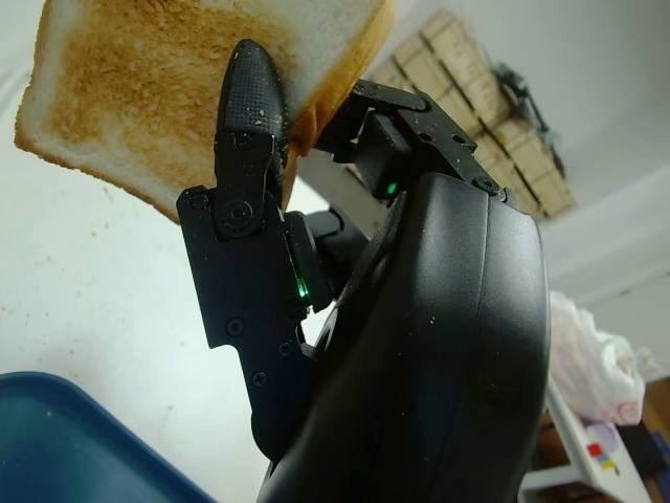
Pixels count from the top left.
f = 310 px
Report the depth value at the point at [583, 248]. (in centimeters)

Close to 295.5 centimeters.

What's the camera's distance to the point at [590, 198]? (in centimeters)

Looks like 279.9 centimeters.

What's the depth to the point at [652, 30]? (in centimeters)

It's 227.6 centimeters away.

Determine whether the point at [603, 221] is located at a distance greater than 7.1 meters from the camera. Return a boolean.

False

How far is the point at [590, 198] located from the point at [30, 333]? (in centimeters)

Around 370.4 centimeters.

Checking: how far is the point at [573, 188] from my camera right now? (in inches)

111.2 inches, roughly.

